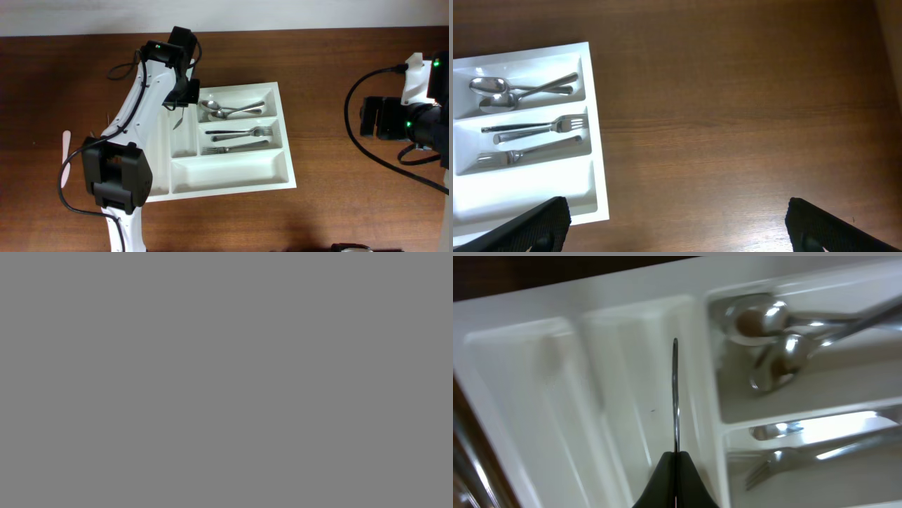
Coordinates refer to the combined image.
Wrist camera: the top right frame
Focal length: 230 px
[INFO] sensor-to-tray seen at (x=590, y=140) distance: 16.4 in
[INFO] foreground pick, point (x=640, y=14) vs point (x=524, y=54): point (x=524, y=54)
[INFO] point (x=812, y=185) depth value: 18.4 in
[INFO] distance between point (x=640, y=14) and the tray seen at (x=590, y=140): 11.9 in
